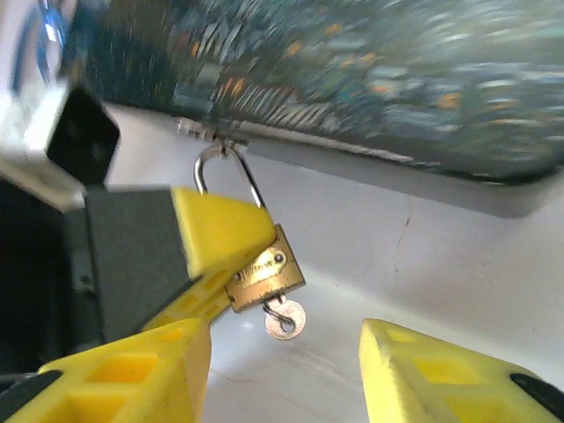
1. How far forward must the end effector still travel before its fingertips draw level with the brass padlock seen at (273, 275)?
About 3.7 centimeters.
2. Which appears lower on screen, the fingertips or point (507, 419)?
Point (507, 419).
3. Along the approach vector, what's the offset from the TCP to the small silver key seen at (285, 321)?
About 3.4 centimeters.
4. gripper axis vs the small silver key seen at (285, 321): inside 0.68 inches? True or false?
False.
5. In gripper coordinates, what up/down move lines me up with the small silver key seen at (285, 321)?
Down by 2.8 centimeters.
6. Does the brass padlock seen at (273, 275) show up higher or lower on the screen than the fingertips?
Higher.
